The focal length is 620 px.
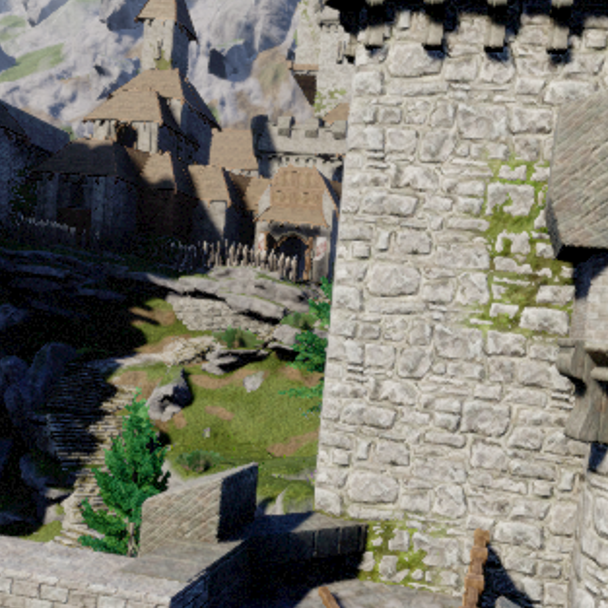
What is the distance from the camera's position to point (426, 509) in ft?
33.4

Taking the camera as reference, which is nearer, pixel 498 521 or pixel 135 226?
pixel 498 521

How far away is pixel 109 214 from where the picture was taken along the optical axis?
169 ft

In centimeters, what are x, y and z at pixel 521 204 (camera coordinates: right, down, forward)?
(361, -160, 1003)

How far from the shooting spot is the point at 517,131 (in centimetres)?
1015

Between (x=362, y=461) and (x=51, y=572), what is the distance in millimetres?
4904

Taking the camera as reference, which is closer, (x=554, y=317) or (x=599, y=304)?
(x=599, y=304)

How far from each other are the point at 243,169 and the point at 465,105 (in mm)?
69160

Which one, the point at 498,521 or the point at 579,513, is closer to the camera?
the point at 579,513

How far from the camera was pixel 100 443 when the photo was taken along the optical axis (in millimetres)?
33492

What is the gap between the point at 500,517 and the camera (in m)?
9.74

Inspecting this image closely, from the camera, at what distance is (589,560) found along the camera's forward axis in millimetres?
8030

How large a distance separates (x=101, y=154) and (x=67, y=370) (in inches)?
795

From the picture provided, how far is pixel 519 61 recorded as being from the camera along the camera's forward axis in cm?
1023

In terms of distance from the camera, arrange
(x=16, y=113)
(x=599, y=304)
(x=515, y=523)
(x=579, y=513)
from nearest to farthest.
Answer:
(x=599, y=304)
(x=579, y=513)
(x=515, y=523)
(x=16, y=113)

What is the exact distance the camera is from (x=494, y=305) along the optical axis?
10051mm

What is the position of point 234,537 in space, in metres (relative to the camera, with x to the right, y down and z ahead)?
(-1.03, 3.59, 9.43)

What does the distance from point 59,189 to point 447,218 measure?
47406 mm

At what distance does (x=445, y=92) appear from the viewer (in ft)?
34.8

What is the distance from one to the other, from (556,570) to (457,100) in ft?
26.3

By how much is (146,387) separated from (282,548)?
29.0 m

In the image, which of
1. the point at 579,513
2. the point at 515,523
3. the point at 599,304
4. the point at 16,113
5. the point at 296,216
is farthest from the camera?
the point at 16,113

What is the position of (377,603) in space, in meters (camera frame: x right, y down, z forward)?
(1.20, 4.88, 9.52)
